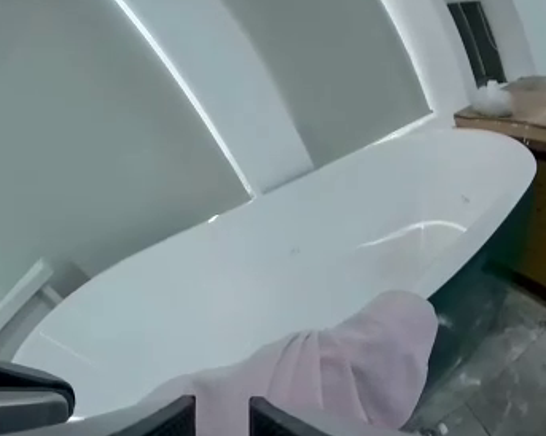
- Depth-wise, which is further back, pixel <35, 311> or pixel <18, 397>?
- Pixel <35, 311>.
- Looking at this photo, would you say pixel <37, 132> is nearer to the camera than pixel <392, 306>? Write 1 for yes and 0 for no.
- 0
- What's the depth of pixel <343, 229> in this frame?
- 0.833 m.
- distance from camera to pixel <320, 260>?
- 0.827 m.
